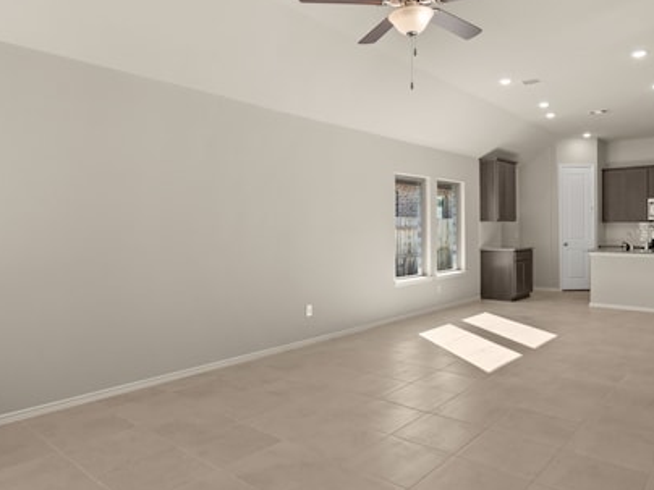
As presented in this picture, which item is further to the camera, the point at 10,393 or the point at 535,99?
the point at 535,99

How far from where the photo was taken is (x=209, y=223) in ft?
15.6

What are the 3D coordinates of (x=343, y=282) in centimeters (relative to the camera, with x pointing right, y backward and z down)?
(23, -611, 45)

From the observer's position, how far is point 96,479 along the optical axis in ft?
9.29

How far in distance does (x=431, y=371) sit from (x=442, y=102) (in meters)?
3.65

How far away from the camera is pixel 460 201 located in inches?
329

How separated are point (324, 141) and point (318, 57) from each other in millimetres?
1203

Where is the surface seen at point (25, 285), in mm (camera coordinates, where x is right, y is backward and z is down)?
(-2112, -3756, 275)

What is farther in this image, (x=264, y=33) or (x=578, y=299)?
(x=578, y=299)

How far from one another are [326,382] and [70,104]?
299 centimetres

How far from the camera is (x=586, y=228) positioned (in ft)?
31.3

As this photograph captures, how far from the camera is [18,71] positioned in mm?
3655

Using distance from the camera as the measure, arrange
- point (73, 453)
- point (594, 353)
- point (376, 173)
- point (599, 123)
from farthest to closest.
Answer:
point (599, 123), point (376, 173), point (594, 353), point (73, 453)

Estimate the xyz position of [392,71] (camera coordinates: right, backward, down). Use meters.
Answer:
(0.75, -5.36, -1.95)

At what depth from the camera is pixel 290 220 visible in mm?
5452

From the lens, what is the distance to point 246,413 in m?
3.69

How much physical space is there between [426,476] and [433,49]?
13.2 feet

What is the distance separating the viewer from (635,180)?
920cm

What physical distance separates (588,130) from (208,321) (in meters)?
7.85

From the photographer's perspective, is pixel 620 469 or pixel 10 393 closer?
pixel 620 469

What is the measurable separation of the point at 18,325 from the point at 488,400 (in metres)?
3.45

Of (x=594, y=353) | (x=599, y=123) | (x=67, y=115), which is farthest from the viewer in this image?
(x=599, y=123)

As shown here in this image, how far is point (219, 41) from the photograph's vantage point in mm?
4173
